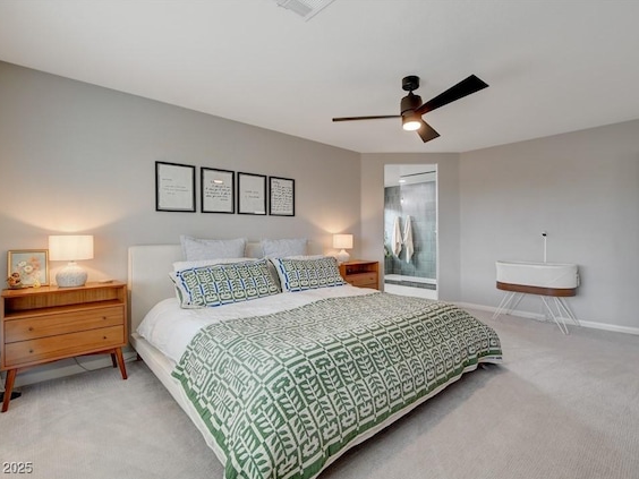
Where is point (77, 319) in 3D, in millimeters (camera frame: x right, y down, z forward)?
(-1780, 594, 2452)

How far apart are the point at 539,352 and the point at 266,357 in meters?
2.86

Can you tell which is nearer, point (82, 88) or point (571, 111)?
point (82, 88)

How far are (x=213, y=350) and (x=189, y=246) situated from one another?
1.61 meters

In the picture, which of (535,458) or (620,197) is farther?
(620,197)

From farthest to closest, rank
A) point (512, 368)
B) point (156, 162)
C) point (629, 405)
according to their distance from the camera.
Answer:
point (156, 162) > point (512, 368) > point (629, 405)

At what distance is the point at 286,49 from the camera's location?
89.9 inches

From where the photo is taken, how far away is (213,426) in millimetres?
1589

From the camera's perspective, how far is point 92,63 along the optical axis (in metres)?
2.52

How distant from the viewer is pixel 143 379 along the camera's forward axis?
2.64m

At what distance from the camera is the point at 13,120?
8.43 ft

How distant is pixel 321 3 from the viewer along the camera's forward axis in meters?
1.81

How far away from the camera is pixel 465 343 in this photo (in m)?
2.43

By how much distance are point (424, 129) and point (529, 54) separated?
87 cm

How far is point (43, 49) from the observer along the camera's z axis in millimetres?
2348

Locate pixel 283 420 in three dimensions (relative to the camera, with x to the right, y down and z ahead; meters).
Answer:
(-0.15, 0.78, 1.39)

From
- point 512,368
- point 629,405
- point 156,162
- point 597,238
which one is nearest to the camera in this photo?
point 629,405

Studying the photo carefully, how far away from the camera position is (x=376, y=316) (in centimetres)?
223

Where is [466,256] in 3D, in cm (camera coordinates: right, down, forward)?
(236, 27, 510)

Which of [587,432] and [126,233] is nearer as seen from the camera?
[587,432]

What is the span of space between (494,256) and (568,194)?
1242mm

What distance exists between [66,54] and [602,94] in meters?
4.52

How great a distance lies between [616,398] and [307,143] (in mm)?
3981
